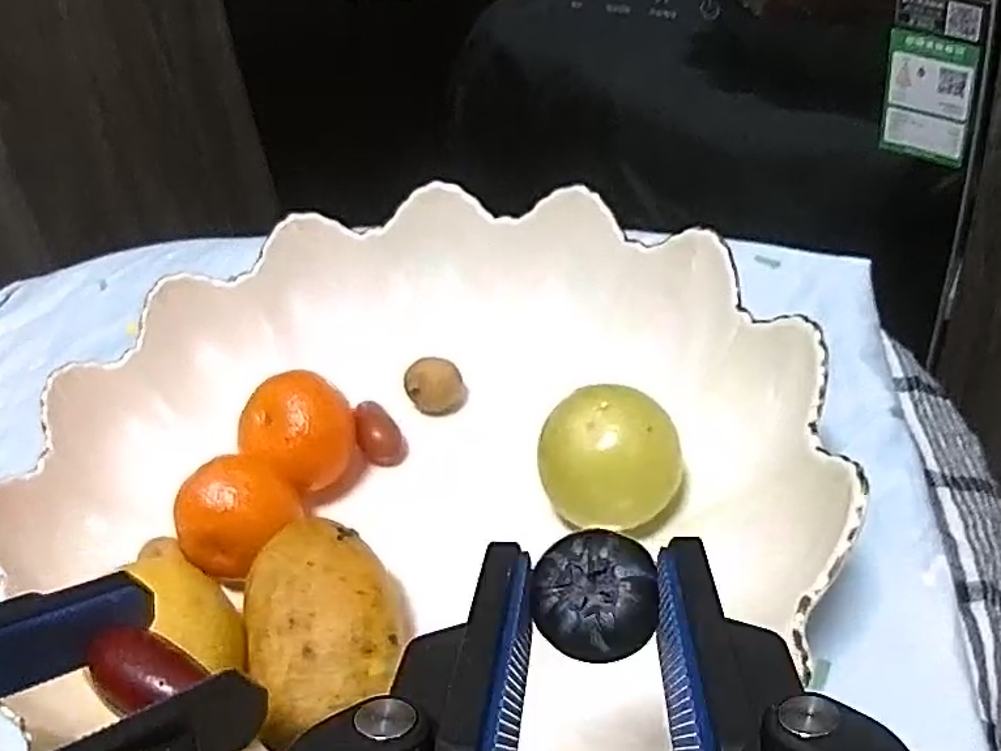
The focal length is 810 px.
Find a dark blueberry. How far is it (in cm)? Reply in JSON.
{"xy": [596, 593], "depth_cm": 11.5}
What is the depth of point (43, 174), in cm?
53.9
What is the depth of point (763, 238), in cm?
46.5
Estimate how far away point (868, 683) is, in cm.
21.5
